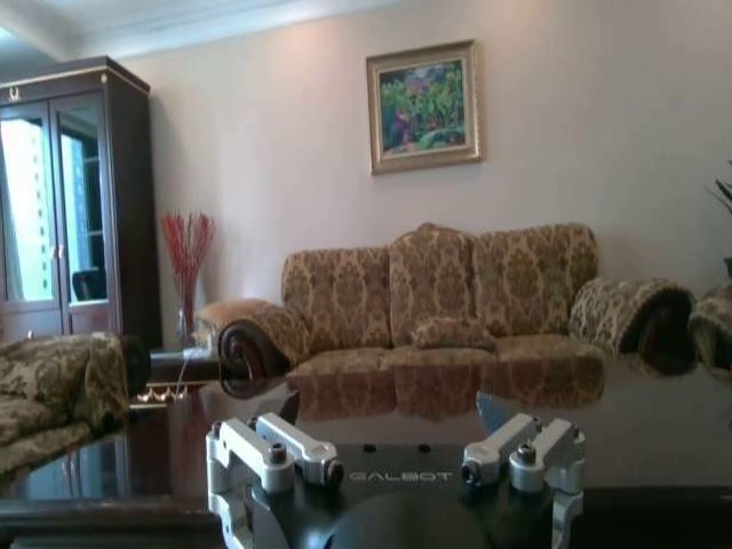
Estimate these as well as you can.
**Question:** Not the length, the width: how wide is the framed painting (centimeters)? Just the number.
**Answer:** 78

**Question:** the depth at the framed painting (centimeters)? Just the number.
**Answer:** 271

